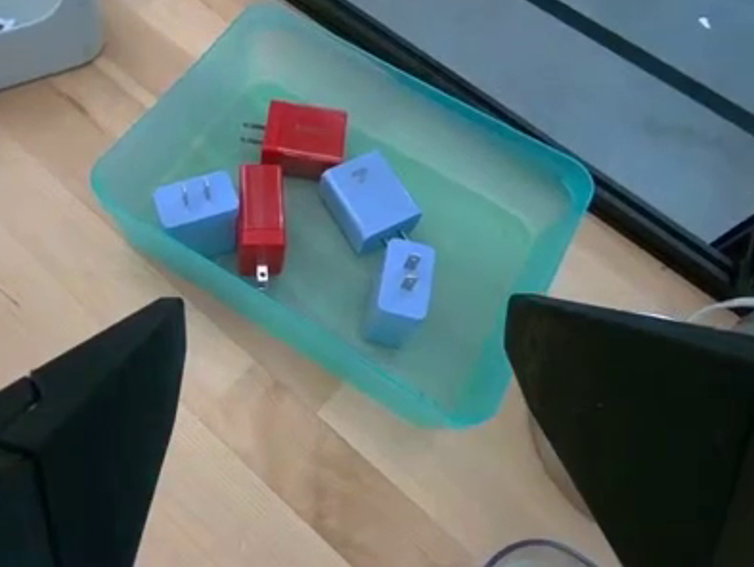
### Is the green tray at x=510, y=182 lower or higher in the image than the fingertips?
The green tray at x=510, y=182 is higher in the image.

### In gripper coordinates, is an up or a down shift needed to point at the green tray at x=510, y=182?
Move the gripper down.

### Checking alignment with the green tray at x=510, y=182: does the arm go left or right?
Right, I think.

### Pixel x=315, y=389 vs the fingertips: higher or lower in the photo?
In the photo, pixel x=315, y=389 appears lower than the fingertips.

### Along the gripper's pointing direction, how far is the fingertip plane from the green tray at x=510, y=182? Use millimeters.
That'd be 313 mm.

